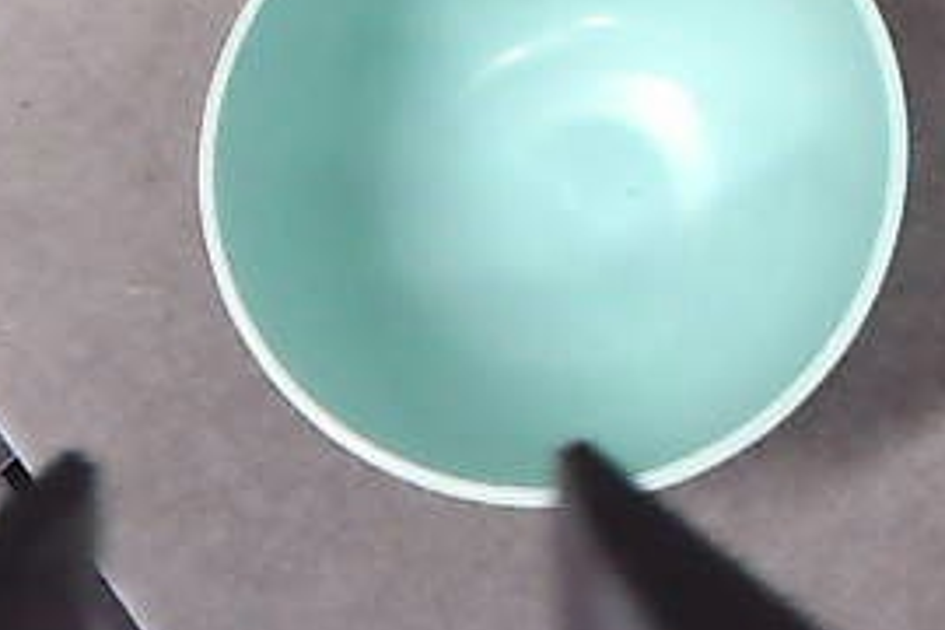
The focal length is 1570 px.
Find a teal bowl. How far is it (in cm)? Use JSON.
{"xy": [551, 162], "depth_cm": 32.2}
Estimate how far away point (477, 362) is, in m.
0.306
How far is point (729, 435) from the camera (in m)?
0.260
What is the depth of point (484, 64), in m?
0.327
